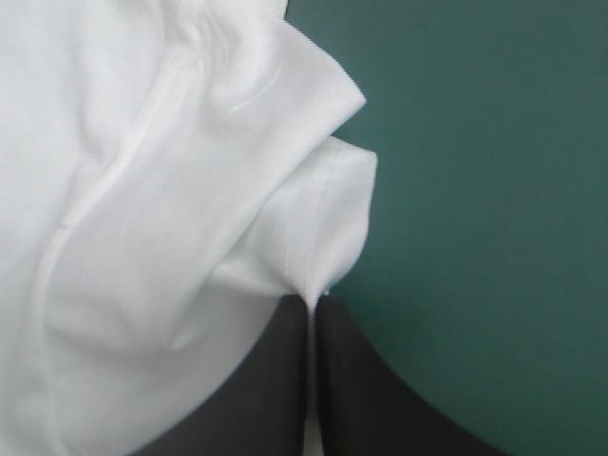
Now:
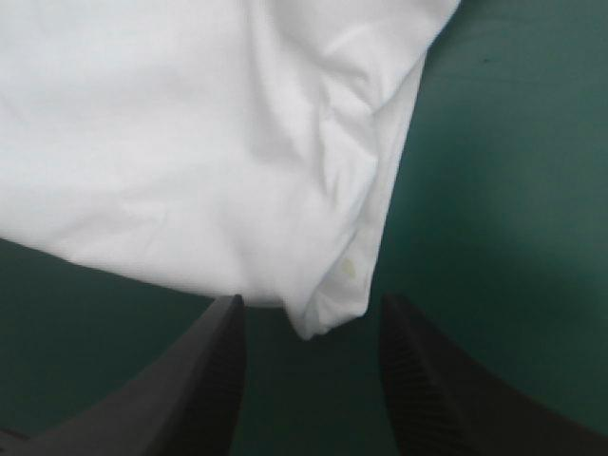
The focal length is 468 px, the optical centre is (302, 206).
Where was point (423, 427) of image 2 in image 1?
on the gripper
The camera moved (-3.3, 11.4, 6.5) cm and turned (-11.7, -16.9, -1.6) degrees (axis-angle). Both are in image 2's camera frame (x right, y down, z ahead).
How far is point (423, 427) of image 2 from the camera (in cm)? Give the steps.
Match in image 1: it moves with the camera, so can't triangulate
Depth by eye: about 8.5 cm
